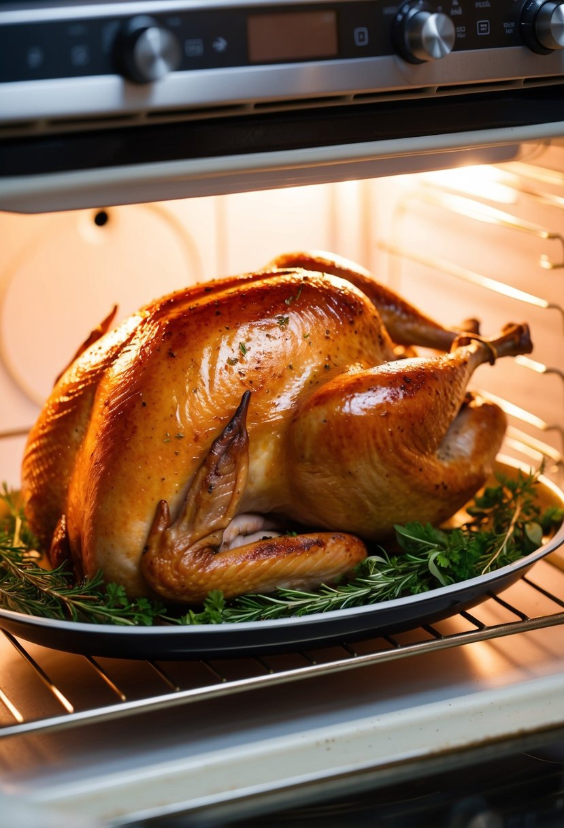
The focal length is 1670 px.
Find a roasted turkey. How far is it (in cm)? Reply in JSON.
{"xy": [258, 432], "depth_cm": 128.9}
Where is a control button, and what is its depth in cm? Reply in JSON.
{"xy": [147, 50], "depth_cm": 107.4}
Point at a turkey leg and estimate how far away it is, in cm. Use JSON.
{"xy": [397, 440], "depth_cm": 130.3}
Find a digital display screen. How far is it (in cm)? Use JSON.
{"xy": [292, 35], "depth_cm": 112.7}
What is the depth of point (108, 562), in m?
1.255
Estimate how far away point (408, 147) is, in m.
1.220
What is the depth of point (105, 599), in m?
1.270
